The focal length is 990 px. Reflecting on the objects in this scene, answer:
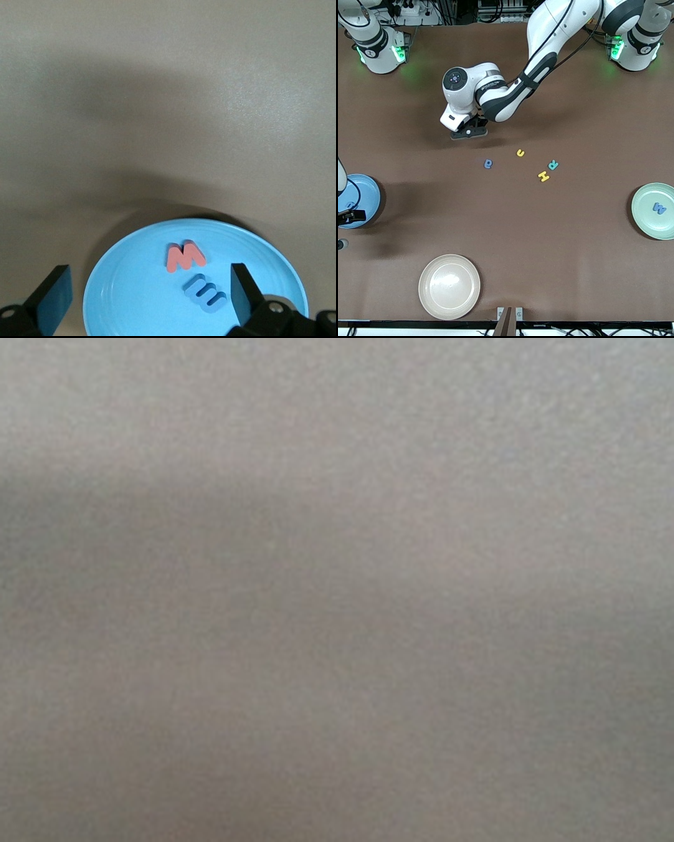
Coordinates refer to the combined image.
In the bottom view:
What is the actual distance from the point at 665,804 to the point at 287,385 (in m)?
0.085

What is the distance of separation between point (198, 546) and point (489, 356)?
0.049m

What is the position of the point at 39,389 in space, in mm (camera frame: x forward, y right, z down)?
(137, -42, -28)

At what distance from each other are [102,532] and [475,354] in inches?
2.30

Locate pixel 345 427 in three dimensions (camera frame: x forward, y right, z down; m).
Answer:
(0.140, 0.001, -0.023)

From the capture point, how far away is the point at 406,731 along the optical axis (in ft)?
0.487

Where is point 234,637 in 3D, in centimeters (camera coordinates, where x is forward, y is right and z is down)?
(14.5, -1.5, 0.7)

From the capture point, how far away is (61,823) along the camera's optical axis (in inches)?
5.85

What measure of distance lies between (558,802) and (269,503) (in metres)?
0.063

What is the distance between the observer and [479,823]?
0.497 ft

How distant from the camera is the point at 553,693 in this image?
0.148 meters

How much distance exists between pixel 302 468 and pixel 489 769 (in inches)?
2.11

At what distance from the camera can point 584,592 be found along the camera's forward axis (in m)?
0.146

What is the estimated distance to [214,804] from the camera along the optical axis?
0.149 meters

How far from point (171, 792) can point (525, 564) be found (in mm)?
63

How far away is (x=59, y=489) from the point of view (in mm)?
140

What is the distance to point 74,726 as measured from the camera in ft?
0.479

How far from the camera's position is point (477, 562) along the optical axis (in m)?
0.144
